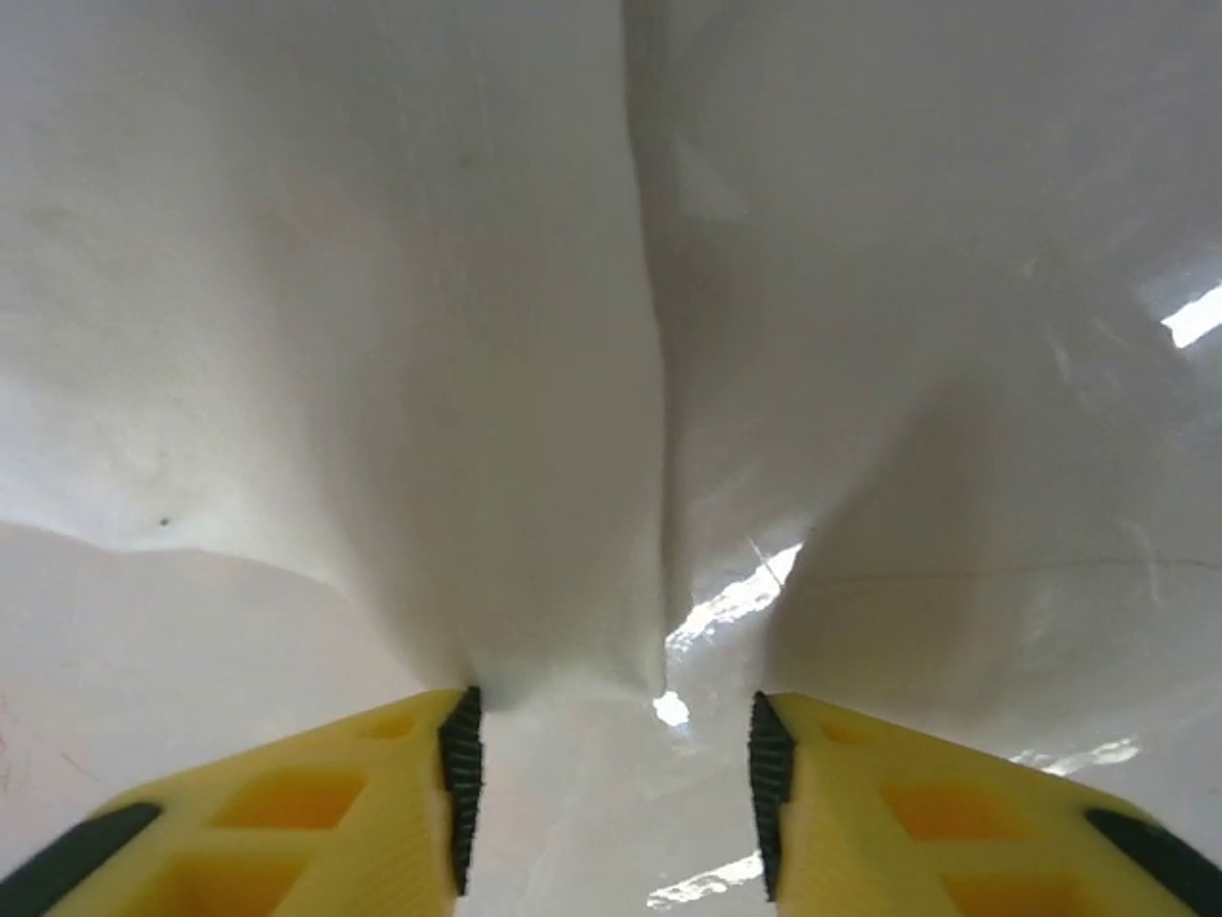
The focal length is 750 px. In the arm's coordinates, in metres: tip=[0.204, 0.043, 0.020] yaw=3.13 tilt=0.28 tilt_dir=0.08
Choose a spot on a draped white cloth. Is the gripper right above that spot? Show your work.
Draped white cloth: pixel (476, 383)
Spot straight below the gripper: (634, 684)
Error right in the image ≈ -0.019 m
Error up in the image ≈ 0.041 m
Image right, in the arm's axes = (cos(yaw), sin(yaw)) = (cos(3.13), sin(3.13)) = (-1.000, 0.012)
Image up, in the arm's axes = (-sin(yaw), cos(yaw)) = (-0.012, -1.000)
Move = error right × image right + error up × image up = -0.019 × (-1.000, 0.012) + 0.041 × (-0.012, -1.000) = (0.019, -0.041) m
Goal = tip + move = (0.204, 0.043) + (0.019, -0.041) = (0.223, 0.002) m
Length of the move = √(0.019² + (-0.041)²) = 0.045 m
Lined up (within 0.02 m)? 0.045 ≥ 0.02, so no
